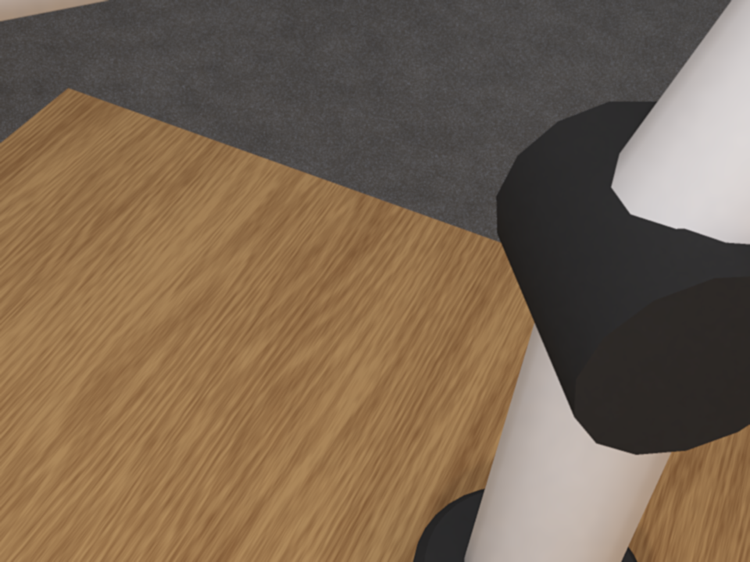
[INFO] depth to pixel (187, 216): 62.8 cm
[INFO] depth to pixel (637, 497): 37.0 cm
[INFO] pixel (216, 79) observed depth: 187.5 cm
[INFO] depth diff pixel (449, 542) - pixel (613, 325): 15.9 cm
